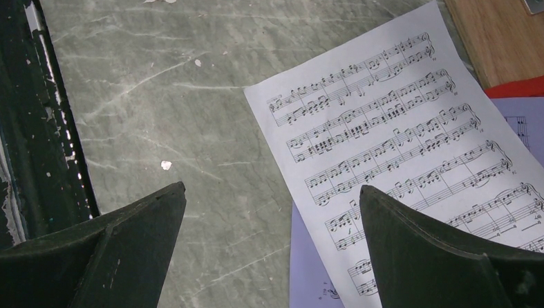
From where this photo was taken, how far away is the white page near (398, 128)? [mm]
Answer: 284 millimeters
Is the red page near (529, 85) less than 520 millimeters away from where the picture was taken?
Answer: yes
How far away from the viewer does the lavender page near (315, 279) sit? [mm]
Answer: 268 millimeters
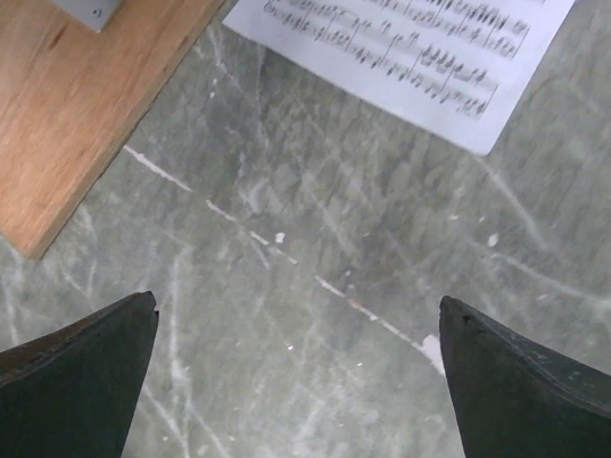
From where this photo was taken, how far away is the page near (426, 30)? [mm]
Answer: 342 millimeters
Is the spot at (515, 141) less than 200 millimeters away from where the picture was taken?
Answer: no
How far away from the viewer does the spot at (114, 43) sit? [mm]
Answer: 385 millimeters
